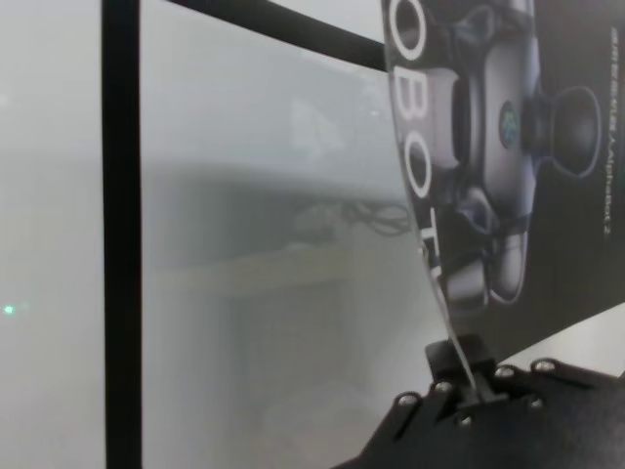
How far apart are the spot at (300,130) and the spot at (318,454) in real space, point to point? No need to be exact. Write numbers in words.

Seventeen centimetres

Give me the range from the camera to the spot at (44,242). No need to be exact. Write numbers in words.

Twenty centimetres

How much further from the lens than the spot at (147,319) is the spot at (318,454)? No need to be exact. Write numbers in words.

Nine centimetres

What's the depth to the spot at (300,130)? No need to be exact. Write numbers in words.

Twenty-nine centimetres

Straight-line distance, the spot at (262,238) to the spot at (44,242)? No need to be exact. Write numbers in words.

Ten centimetres

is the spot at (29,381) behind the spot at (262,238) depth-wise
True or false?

False

